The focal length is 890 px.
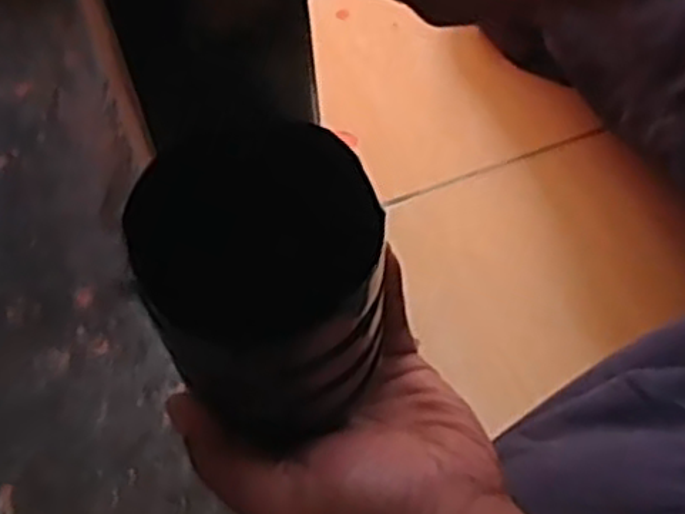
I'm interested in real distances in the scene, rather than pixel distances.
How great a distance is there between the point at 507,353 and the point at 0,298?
348 millimetres

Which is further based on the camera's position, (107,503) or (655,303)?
(655,303)

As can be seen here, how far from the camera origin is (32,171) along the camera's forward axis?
0.675 m

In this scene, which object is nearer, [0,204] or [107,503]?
[107,503]

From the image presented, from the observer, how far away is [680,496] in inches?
17.03

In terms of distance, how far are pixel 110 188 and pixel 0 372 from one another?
15.8 cm

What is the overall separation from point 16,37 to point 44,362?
329 mm

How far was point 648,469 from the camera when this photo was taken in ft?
1.454

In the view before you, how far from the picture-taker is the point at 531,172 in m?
0.692

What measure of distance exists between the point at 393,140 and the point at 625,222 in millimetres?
181

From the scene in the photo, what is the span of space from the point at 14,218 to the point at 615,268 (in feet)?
1.429

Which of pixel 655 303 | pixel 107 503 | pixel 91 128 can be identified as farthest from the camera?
pixel 91 128

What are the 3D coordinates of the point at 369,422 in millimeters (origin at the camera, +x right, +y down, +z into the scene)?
(10, 65, 371)

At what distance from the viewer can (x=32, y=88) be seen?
73.1 cm

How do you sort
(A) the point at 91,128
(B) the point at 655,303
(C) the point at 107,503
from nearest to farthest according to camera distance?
(C) the point at 107,503 < (B) the point at 655,303 < (A) the point at 91,128

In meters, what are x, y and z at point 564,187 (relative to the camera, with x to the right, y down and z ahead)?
(0.166, -0.054, 0.683)

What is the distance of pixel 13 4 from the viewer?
0.789 m

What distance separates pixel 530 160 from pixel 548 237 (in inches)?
2.86

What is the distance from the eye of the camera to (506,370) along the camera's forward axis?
599 millimetres

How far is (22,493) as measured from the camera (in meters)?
0.553

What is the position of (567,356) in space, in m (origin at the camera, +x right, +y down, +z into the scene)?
(0.145, 0.063, 0.605)

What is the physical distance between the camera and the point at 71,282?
2.035 feet
